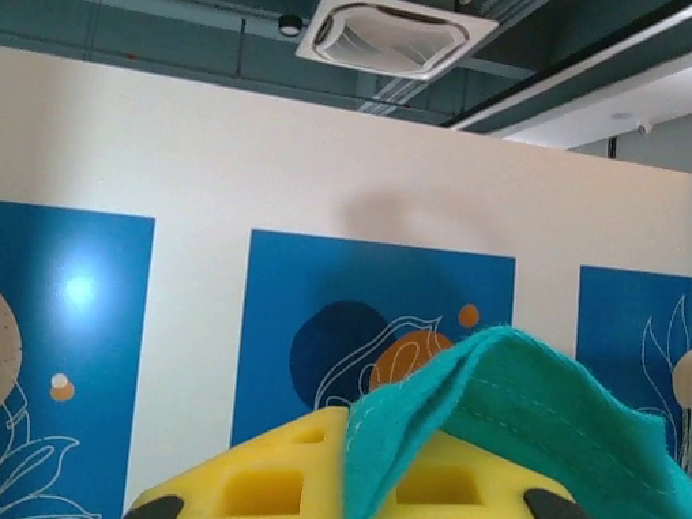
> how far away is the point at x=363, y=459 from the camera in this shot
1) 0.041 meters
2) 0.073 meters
2
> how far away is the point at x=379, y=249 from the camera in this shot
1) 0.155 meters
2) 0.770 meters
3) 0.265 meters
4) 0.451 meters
2
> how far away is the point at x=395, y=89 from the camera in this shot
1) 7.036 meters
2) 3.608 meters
2
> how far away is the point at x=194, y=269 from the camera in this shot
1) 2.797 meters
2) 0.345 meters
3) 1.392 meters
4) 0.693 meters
4
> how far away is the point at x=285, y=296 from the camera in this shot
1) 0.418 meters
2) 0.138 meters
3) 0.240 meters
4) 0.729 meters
4
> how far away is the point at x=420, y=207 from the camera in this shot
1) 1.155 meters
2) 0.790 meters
2
